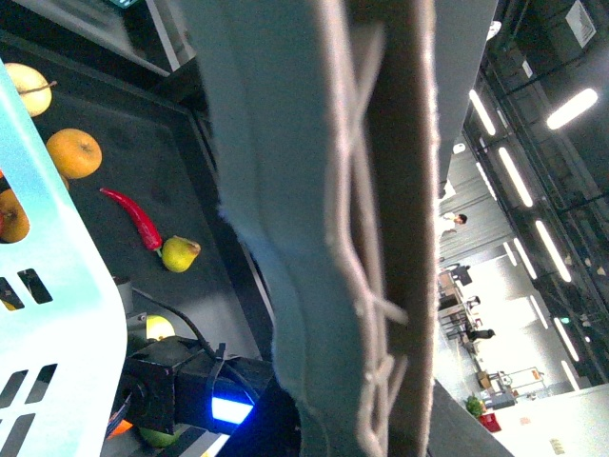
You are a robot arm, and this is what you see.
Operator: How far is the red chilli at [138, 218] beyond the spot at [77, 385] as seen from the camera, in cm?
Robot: 50.7
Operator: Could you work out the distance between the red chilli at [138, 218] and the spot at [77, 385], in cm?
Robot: 55.2
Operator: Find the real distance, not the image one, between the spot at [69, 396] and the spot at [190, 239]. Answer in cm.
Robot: 66.8
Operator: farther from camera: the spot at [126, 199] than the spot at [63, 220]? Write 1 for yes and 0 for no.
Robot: 1
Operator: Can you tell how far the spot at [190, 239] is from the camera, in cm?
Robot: 83.4
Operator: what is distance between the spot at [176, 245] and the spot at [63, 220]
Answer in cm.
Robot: 54.3
